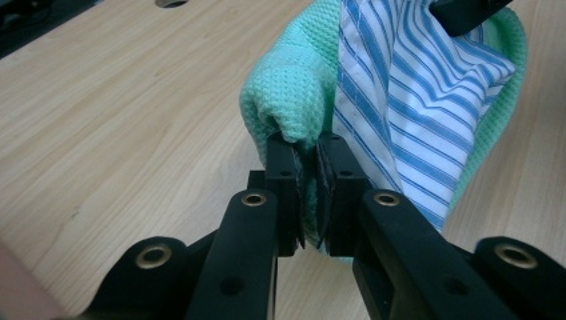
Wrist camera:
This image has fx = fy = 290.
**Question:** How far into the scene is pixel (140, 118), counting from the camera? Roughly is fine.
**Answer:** approximately 27 cm

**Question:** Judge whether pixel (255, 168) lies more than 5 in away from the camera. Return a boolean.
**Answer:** true

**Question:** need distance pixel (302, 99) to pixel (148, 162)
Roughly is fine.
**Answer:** approximately 19 cm

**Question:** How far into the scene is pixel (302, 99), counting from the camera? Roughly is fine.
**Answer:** approximately 10 cm

